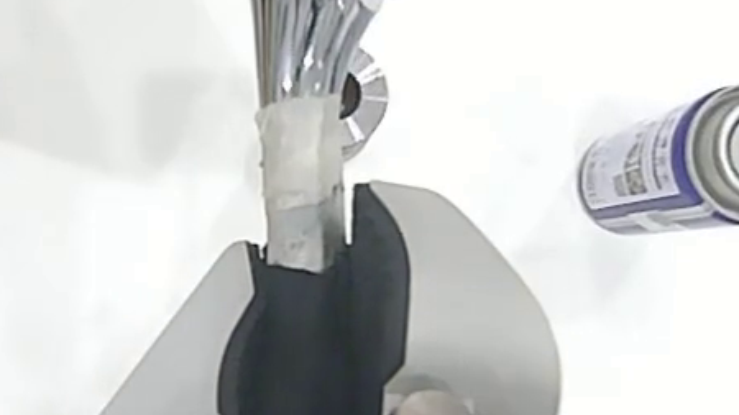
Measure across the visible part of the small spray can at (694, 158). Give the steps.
Actual span ≈ 4.2 cm
Edge pixels: (688, 101), (702, 228)
Span in the image = √((702 − 688)² + (228 − 101)²) = 128 px
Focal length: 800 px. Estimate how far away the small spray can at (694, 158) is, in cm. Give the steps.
Distance = focal length × actual span / span in the image = 800 × 4.2 / 128 = 26.2 cm
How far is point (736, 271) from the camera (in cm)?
33.7
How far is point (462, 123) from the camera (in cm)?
33.3
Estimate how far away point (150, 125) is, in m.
0.328
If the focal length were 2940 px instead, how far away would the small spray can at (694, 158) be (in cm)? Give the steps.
Distance = focal length × actual span / span in the image = 2940 × 4.2 / 128 = 96.5 cm
